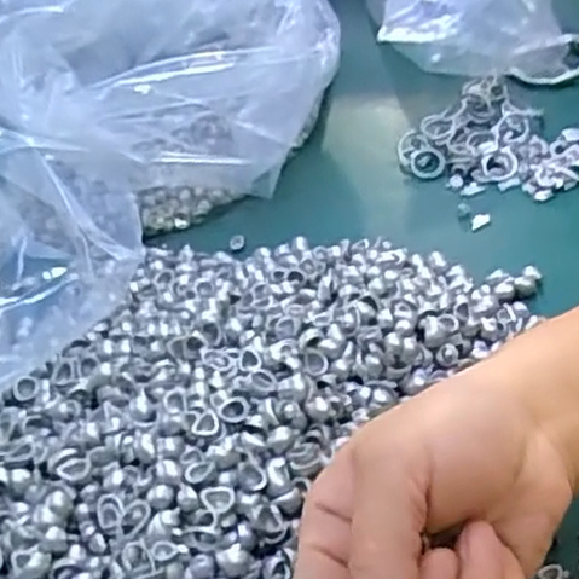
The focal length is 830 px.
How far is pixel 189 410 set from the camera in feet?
1.134

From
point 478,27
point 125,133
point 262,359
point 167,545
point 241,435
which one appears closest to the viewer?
point 167,545

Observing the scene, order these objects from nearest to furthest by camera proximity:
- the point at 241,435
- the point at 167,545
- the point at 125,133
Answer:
the point at 167,545 < the point at 241,435 < the point at 125,133

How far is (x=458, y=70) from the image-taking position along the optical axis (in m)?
0.571

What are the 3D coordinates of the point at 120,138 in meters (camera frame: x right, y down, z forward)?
(-0.088, -0.078, 0.484)

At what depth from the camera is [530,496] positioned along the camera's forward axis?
25.2cm

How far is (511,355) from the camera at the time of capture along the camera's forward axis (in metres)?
0.275

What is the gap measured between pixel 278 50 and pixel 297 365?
0.763 feet

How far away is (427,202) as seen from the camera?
0.494m

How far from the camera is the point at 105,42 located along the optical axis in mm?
569

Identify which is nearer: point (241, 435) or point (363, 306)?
point (241, 435)

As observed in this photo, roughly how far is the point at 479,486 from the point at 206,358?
0.545ft

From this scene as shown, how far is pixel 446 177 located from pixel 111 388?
0.241 metres

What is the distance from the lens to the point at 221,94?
50.7 centimetres

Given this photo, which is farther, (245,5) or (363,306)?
(245,5)

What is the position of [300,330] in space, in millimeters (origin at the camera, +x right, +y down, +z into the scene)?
(6, 20, 387)

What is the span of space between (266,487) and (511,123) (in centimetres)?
30.5

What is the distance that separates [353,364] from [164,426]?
0.287 feet

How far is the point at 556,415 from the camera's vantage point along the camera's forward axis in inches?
10.46

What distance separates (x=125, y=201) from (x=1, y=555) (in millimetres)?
262

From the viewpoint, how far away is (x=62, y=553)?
304 millimetres

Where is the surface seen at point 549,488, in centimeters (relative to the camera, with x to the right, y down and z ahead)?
(8.5, 6.5, 25.7)

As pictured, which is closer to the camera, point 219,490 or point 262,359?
point 219,490
